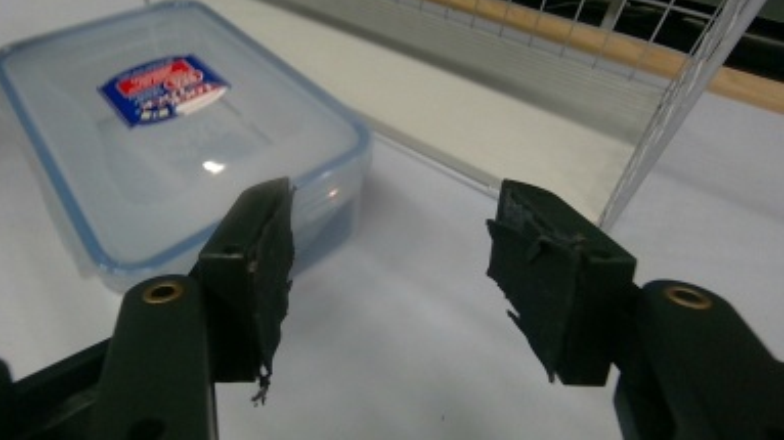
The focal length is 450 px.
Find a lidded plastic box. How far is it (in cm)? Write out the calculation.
Pixel: (170, 134)
Edge pixels: (42, 189), (344, 106)
Span in pixels = sqrt((344 - 42)^2 + (189 - 106)^2) = 313 px
Physical span: about 13.2 cm
Depth = focal length * physical span / span in pixels = 450 * 13.2 / 313 = 19.0 cm
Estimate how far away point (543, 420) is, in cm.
18.1
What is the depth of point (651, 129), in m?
0.276
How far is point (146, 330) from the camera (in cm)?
6.0
